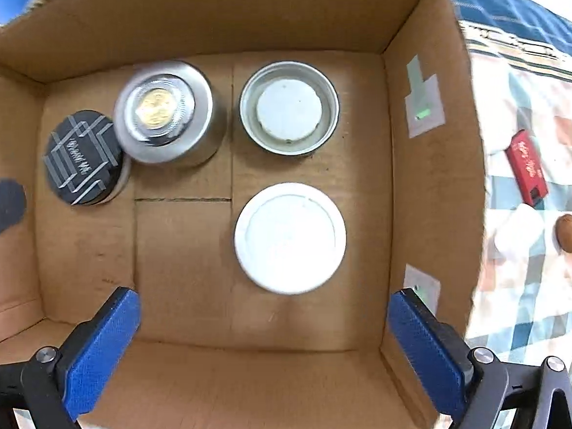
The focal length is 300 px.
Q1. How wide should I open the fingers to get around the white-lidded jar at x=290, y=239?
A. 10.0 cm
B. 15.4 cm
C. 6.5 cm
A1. C

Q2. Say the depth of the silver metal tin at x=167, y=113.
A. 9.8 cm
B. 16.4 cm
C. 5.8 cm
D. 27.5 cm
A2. B

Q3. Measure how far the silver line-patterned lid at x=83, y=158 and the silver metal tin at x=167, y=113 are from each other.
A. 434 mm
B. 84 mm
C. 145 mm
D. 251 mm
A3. B

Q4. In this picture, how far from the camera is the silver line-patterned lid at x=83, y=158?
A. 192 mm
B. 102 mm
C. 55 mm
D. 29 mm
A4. A

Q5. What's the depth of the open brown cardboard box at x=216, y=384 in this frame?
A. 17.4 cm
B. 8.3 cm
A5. A

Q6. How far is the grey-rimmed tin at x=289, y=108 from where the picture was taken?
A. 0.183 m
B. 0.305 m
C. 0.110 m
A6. A

